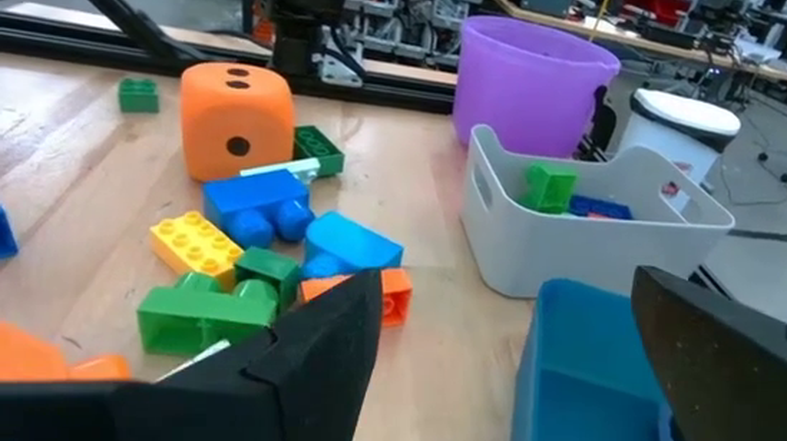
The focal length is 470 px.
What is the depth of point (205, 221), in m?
0.309
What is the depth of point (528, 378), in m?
0.228
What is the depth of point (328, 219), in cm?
32.5
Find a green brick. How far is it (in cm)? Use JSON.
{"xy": [138, 93], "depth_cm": 44.2}
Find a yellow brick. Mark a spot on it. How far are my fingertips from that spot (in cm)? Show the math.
Where the fingertips would meet: pixel (506, 285), depth ≈ 10.9 cm
Yellow brick: pixel (192, 246), depth ≈ 28.8 cm
Forward = object depth - fingertip depth = 28.8 - 10.9 = 17.9 cm
Right of the fingertips ≈ -17.8 cm
Down from the fingertips ≈ 0.7 cm
Total distance = √(forward² + right² + down²) = √(17.9² + (-17.8)² + 0.7²) = 25.3 cm
